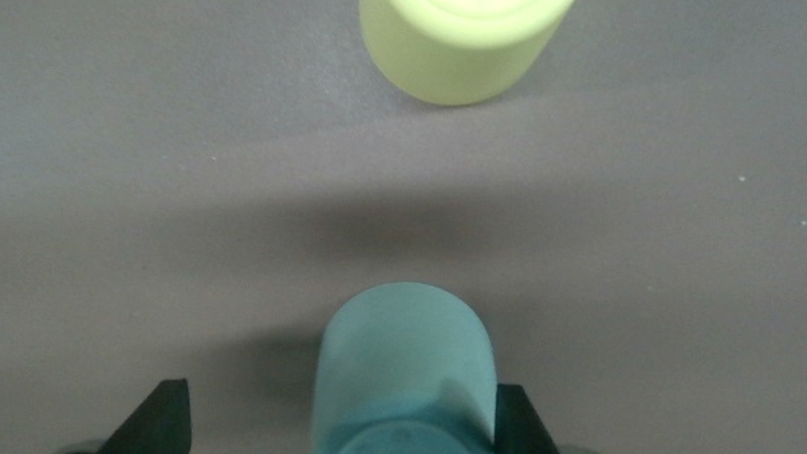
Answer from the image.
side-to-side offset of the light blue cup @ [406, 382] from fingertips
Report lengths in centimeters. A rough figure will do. Right by 2 centimeters
